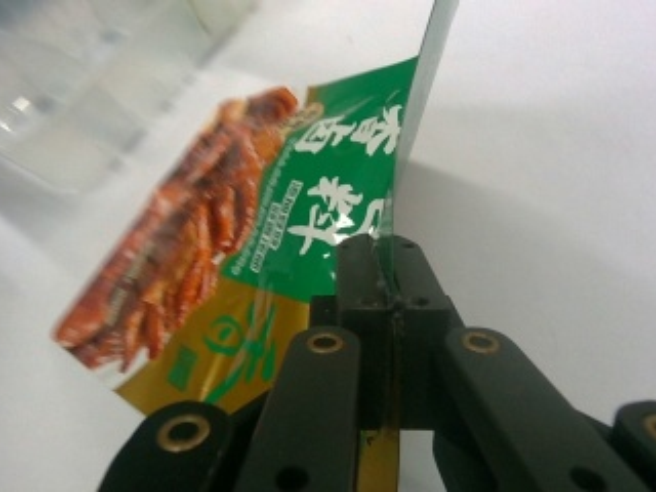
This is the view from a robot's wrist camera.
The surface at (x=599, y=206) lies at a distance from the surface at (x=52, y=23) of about 38.0 cm.
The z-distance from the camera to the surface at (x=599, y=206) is 17.3 cm.
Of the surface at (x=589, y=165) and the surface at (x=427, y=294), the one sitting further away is the surface at (x=589, y=165).
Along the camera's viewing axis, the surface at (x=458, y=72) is 23.2 cm out.
